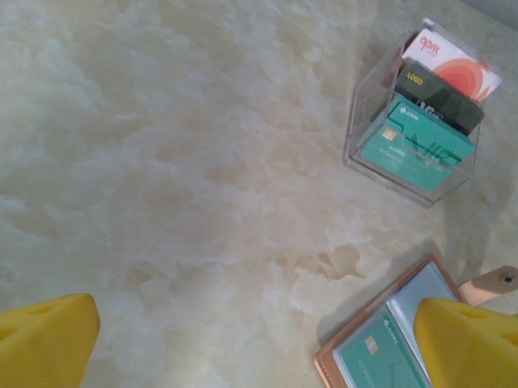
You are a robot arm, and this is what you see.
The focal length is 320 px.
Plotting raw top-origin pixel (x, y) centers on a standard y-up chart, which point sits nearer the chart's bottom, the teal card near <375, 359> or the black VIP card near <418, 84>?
The black VIP card
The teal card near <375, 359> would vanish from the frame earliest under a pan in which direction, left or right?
Left
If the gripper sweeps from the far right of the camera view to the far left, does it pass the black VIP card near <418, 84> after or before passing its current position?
Before
